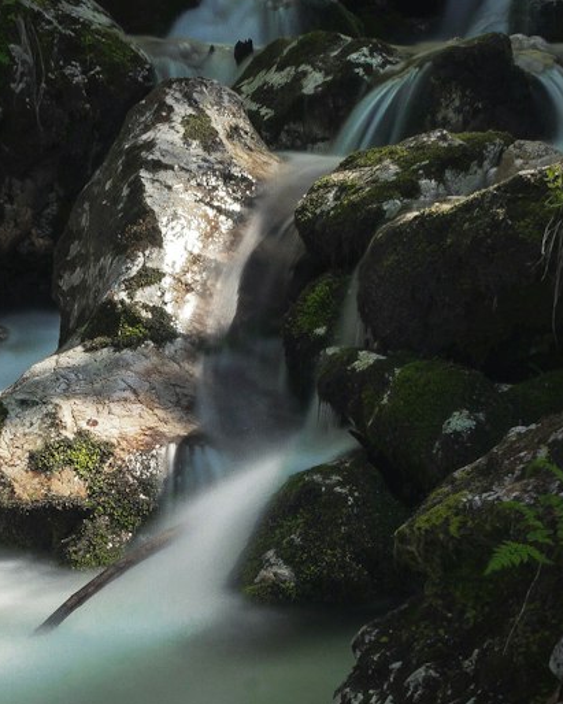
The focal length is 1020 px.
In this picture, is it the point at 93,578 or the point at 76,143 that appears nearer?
the point at 93,578

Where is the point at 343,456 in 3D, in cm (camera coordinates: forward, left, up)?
(632, -37, -65)

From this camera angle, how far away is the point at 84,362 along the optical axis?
721 centimetres

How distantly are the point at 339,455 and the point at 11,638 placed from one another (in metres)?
2.41

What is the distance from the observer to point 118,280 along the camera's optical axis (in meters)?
7.99

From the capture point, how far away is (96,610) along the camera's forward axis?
210 inches

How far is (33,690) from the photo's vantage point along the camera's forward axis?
14.7 feet

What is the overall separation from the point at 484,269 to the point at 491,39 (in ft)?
18.8

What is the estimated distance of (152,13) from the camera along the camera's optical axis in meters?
14.7

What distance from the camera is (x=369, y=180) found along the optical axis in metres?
7.77

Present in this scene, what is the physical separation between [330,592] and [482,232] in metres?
2.14

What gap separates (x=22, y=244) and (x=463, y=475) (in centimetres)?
708

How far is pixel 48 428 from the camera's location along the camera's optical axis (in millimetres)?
6442

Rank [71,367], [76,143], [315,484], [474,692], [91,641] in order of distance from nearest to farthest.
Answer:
1. [474,692]
2. [91,641]
3. [315,484]
4. [71,367]
5. [76,143]

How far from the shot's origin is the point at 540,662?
11.7ft

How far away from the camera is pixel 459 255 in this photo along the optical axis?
608 cm

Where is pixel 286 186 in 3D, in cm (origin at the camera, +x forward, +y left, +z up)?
(916, -1, 136)

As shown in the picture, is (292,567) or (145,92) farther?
(145,92)

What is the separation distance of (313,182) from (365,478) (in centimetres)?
373

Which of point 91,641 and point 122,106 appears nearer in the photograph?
point 91,641

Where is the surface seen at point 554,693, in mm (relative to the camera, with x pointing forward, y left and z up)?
(3435, -912, -1145)

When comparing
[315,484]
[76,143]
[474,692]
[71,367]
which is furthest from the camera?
[76,143]

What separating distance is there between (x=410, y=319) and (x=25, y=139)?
18.4 feet
